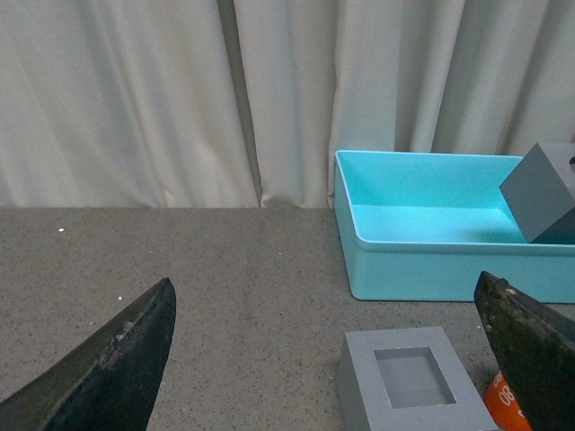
Please report the distance between the lens and the surface at (x=532, y=411). [cm]
Roughly 8.1 cm from the viewpoint.

Say the depth of the surface at (x=227, y=41). [cm]
Somewhere near 48.4 cm.

Along the optical axis, what's the offset from the surface at (x=343, y=388) to the surface at (x=516, y=284)? [cm]
Around 10.2 cm deeper.

Give me the range from the camera to the surface at (x=228, y=147). [cm]
The depth is 55.4 cm.

Are the camera and the surface at (x=78, y=324) separated by more than 30 cm?
Yes

depth from camera for the surface at (x=19, y=32)
[cm]
The surface at (x=19, y=32) sits about 45.7 cm away.

